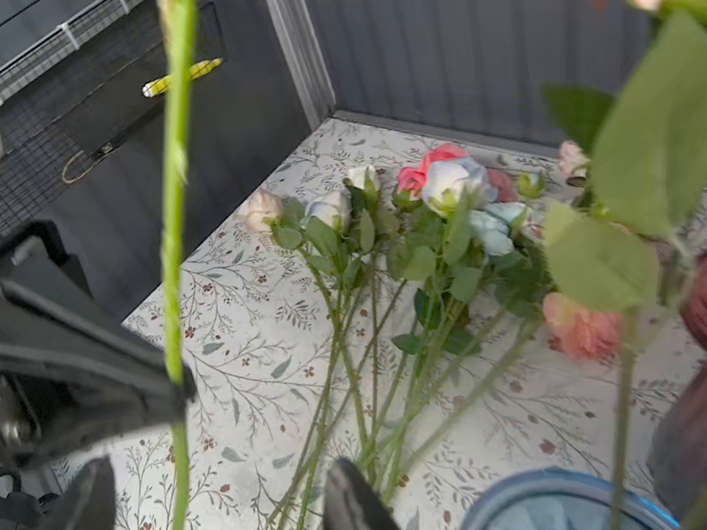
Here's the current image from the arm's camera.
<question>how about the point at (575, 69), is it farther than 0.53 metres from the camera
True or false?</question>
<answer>True.</answer>
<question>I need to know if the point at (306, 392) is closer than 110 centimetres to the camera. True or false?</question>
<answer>True.</answer>
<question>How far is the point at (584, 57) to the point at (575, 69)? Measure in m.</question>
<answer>0.02 metres.</answer>
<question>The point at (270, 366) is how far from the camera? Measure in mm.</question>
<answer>625 millimetres.</answer>
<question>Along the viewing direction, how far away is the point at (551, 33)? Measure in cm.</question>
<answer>65 centimetres.</answer>
